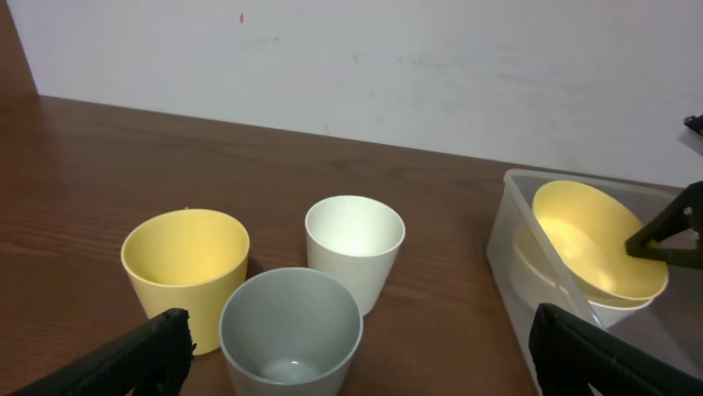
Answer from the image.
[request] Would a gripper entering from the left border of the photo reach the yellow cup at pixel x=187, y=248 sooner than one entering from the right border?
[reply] Yes.
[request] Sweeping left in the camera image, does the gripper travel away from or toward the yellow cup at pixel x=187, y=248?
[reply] Toward.
